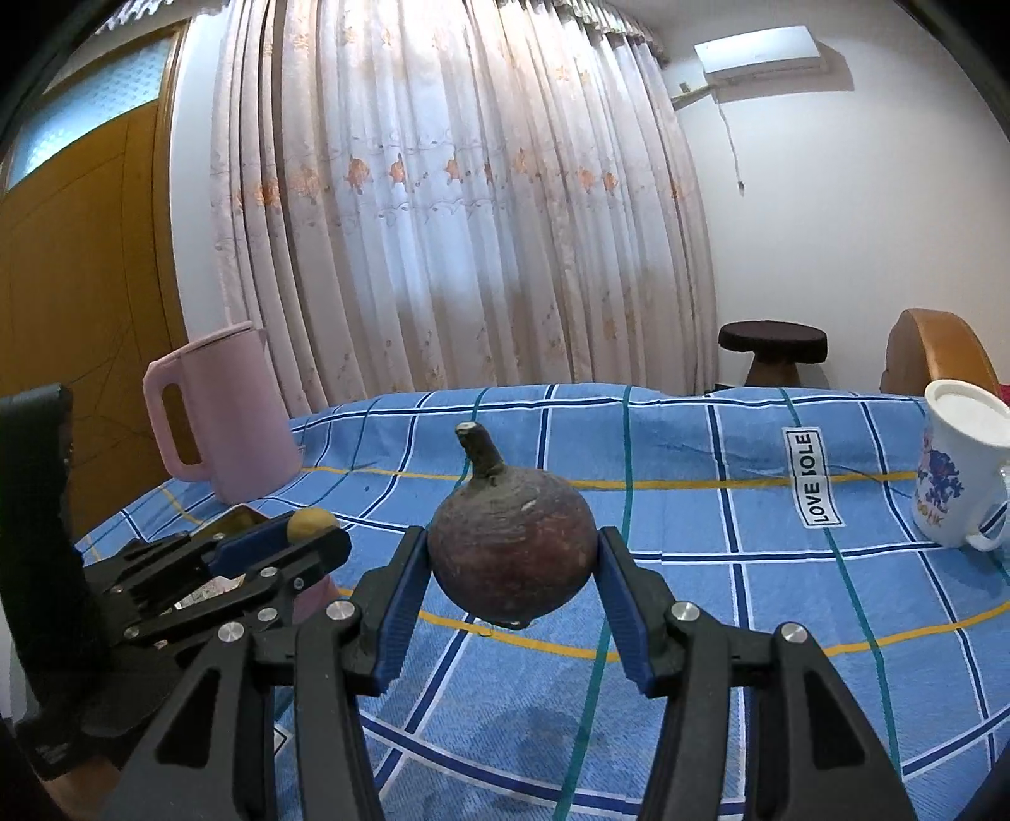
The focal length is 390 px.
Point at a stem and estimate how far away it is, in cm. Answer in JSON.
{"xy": [482, 451], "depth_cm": 10.6}
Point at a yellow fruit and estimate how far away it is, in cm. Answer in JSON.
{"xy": [313, 523], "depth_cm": 15.6}
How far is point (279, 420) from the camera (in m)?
0.442
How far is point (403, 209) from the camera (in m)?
1.018
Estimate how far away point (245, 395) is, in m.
0.386
